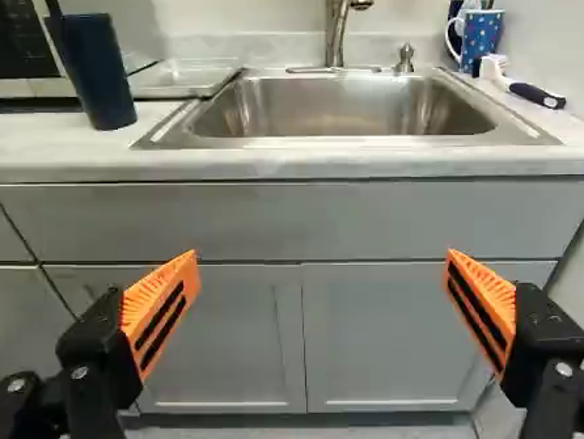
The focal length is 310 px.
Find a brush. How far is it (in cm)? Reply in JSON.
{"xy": [530, 93], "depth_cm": 61.5}
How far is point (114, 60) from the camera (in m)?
0.487
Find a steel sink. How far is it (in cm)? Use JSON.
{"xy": [334, 109], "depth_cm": 86.7}
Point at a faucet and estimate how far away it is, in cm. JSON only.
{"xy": [342, 16], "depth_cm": 74.4}
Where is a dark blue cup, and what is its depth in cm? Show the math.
Position in the image: (98, 72)
Opposite edges: (69, 77), (121, 56)
Apparent size = sqrt((121 - 69)^2 + (77 - 56)^2) = 56 px
Real size: about 8.4 cm
Depth = focal length * real size / apparent size = 310 * 8.4 / 56 = 46.5 cm
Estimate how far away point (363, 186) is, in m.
0.462
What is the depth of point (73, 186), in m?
0.461
